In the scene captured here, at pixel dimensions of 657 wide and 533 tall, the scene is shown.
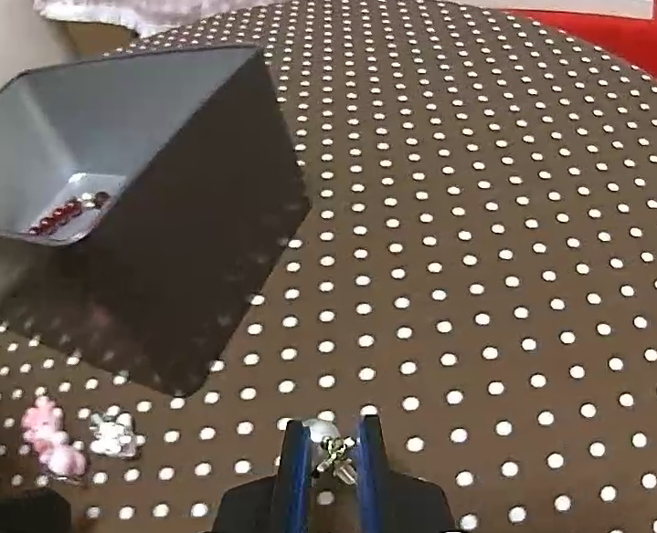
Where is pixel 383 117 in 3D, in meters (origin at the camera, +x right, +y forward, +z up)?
(0.025, 0.249, 0.068)

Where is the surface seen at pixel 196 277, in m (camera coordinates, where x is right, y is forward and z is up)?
(-0.038, 0.161, -0.003)

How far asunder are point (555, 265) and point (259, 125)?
0.10m

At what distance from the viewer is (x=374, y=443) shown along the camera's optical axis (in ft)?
0.35

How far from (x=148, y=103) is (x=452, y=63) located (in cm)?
15.1

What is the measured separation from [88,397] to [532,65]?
0.25 m

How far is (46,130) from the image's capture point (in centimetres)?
25.0

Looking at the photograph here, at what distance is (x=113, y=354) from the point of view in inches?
6.50

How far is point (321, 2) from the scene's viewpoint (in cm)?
36.9

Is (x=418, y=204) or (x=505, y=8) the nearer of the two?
(x=418, y=204)

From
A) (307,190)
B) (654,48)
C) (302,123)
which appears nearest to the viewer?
(307,190)

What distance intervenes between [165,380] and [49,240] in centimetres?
5.9

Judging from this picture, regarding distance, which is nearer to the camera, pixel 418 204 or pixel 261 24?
pixel 418 204

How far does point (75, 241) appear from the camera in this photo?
121mm

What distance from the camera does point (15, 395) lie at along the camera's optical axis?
0.617ft

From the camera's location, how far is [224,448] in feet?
0.51

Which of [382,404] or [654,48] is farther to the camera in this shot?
[654,48]

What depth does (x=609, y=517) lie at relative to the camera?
0.12m

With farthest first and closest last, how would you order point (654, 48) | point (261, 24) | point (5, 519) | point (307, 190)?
point (654, 48) > point (261, 24) > point (307, 190) > point (5, 519)

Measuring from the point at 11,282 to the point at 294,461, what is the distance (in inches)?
4.51

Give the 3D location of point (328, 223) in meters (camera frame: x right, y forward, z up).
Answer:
(0.000, 0.208, 0.016)

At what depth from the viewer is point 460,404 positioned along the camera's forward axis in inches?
5.79

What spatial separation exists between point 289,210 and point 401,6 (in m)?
0.21
